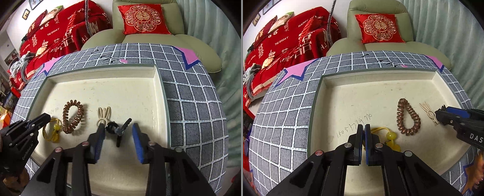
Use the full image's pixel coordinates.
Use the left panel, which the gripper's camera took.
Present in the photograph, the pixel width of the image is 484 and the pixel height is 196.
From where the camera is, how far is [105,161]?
0.378 ft

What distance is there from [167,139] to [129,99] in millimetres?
93

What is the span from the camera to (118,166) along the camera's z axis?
0.359 ft

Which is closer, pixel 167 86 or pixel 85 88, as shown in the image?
pixel 167 86

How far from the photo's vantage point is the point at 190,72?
0.177m

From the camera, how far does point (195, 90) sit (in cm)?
15.1

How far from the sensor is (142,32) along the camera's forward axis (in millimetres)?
572

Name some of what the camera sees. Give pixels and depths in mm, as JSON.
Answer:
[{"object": "tray", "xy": [156, 84], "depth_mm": 157}]

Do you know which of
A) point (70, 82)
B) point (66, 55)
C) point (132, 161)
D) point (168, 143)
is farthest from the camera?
point (66, 55)

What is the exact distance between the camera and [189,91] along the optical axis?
0.503 feet

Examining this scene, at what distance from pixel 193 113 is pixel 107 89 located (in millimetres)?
176

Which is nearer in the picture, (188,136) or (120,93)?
(188,136)

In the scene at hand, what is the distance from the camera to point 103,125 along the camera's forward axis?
120 mm

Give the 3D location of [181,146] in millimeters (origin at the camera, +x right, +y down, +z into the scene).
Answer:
(99, 67, 108)

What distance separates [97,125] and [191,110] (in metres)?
0.173

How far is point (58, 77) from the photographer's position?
0.208 m

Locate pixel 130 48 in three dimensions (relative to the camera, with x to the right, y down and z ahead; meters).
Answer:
(0.039, -0.174, 0.256)

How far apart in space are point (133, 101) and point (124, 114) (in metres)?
0.028
